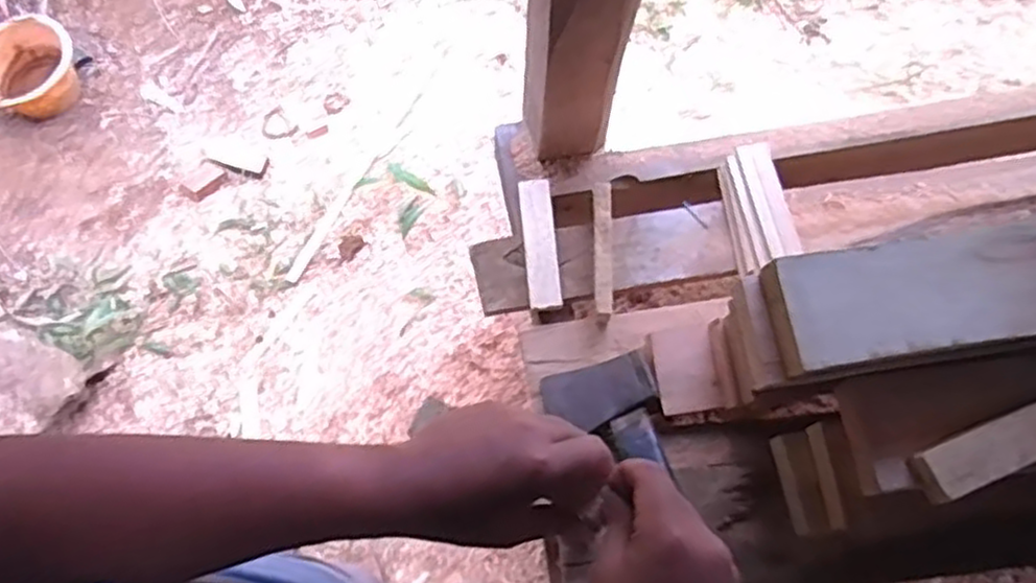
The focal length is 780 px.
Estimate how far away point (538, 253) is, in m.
0.760
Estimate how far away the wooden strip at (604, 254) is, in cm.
76.6
